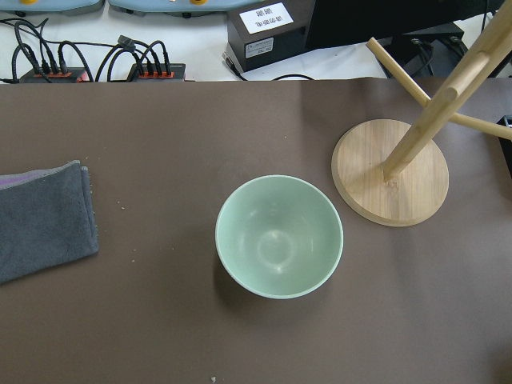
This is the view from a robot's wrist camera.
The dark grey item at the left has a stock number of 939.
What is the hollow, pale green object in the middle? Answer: A bowl
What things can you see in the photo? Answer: Bowl, folded cloth, wooden stand, black box, cables
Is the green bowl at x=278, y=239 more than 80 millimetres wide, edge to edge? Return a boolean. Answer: True
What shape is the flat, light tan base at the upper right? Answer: Round
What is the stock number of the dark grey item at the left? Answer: Its stock number is 939.
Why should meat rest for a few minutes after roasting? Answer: Resting helps the meat keep its juices when it is cut.
